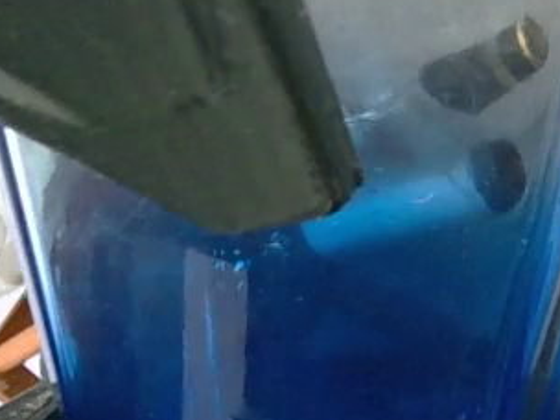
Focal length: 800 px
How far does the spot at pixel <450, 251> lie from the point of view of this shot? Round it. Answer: around 8 cm
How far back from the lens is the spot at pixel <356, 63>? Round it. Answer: around 7 cm
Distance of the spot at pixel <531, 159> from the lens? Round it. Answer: around 7 cm
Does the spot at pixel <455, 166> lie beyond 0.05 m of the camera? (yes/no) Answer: yes
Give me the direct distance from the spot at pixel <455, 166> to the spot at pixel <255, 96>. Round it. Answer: around 3 cm
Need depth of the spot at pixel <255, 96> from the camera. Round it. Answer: around 5 cm
